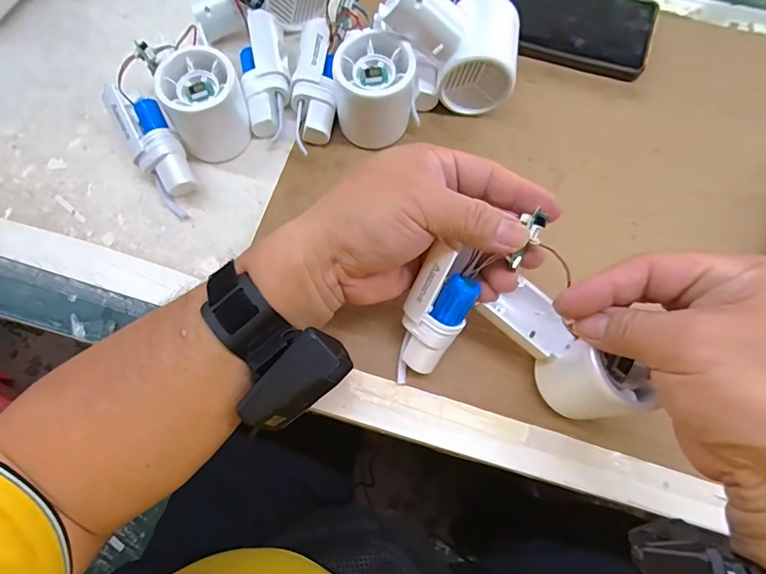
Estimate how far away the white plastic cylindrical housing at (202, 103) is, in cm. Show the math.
Edge pixels: (178, 49), (233, 159)
Actual size ≈ 9.4 cm
Apparent size = √((233 - 178)² + (159 - 49)²) = 123 px
Focal length ≈ 440 px
Distance = focal length · actual size / apparent size = 440 · 9.4 / 123 = 33.6 cm
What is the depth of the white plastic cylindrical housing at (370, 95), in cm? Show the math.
Edge pixels: (375, 29), (375, 149)
Actual size ≈ 9.1 cm
Apparent size = 149 - 29 = 120 px
Distance = focal length · actual size / apparent size = 440 · 9.1 / 120 = 33.4 cm
